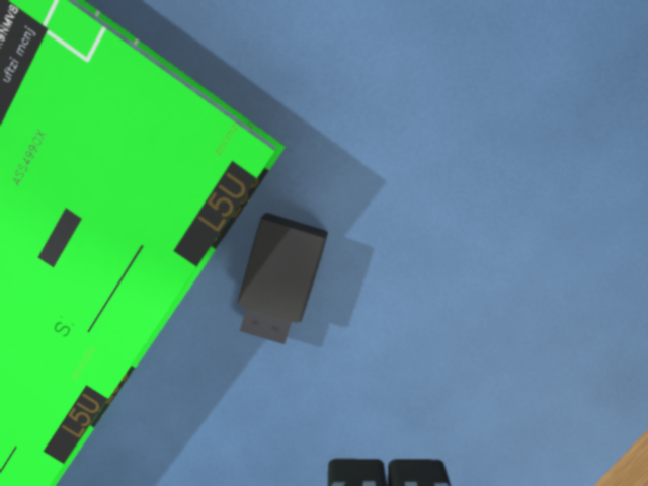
I need the actual distance from the point at (258,355) to the plug located at (279,275), not the on-screen one.
3.3 centimetres
Distance of the point at (384,350) from the lens?
14.5 centimetres
Estimate how far from the lens the plug located at (279,275) is.
13.1 centimetres
Estimate the real-world distance between the point at (362,190) and the point at (286,274).
3.2 centimetres
Compute the depth of the point at (541,286) in camera coordinates.
13.7 centimetres
